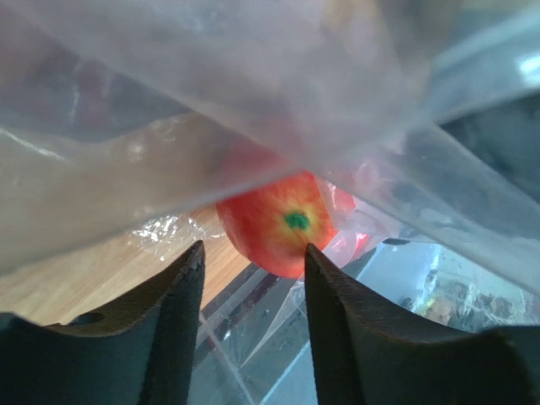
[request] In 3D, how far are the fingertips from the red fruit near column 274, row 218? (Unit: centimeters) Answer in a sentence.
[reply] The straight-line distance between the gripper tips and the red fruit near column 274, row 218 is 1.7 cm.
